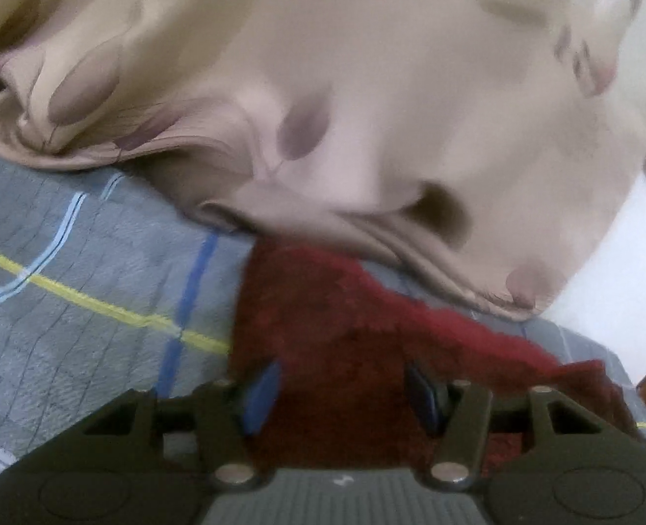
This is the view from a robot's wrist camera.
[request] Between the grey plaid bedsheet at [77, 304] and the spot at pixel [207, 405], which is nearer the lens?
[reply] the spot at pixel [207, 405]
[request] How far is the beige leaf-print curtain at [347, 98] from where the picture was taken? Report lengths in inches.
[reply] 13.2 inches
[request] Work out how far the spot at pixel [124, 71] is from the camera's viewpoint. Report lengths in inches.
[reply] 9.5 inches
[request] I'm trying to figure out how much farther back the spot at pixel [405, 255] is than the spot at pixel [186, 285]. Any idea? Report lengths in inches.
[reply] 7.2 inches
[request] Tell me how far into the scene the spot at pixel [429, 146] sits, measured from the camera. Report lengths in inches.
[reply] 13.8 inches
